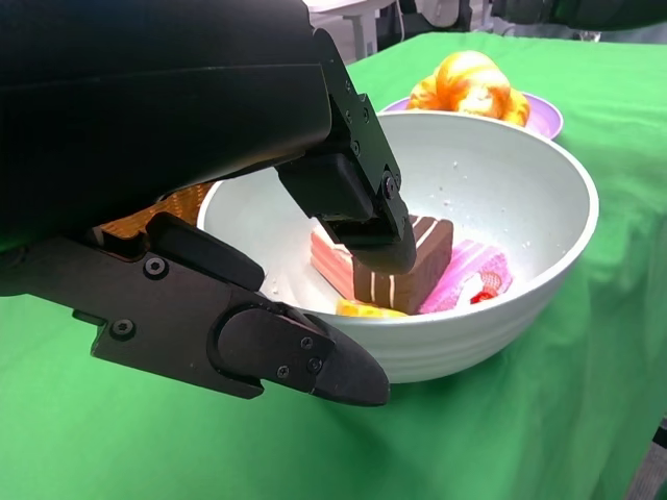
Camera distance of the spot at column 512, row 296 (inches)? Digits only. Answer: 5.8
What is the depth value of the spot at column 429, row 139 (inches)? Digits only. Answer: 11.5
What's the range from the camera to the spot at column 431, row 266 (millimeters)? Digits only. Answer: 220
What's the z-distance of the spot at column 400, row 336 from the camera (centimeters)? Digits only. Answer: 14.9
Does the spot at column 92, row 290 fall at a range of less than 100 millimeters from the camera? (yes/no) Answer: Yes.
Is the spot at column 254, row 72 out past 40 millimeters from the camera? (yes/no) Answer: Yes.
